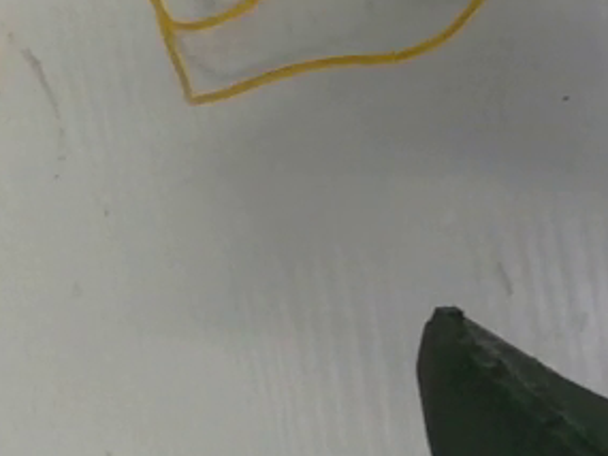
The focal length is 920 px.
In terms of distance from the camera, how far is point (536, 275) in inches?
8.39

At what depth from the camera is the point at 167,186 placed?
0.235 metres

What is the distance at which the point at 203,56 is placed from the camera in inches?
8.69

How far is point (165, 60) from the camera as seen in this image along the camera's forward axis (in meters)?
0.224

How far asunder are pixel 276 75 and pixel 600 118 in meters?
0.072

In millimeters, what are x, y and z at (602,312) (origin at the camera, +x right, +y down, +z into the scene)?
(64, 18, 211)

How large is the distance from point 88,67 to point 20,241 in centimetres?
5.7

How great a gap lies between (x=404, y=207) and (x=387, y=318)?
0.095 ft

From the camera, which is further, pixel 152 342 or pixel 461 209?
pixel 152 342

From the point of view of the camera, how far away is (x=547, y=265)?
212 mm

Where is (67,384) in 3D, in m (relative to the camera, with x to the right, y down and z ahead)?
(-0.071, 0.046, 0.266)

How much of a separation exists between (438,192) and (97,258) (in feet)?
0.314

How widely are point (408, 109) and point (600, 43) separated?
4.2 centimetres

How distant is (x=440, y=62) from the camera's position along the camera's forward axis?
0.205 meters

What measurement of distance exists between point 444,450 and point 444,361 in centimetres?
1.3

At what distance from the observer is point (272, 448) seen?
25.0 cm

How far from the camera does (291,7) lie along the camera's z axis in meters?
0.211

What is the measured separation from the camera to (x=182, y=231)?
23.8 cm

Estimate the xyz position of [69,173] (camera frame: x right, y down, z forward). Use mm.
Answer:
(-65, -15, 243)

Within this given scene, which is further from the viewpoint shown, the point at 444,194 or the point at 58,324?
the point at 58,324
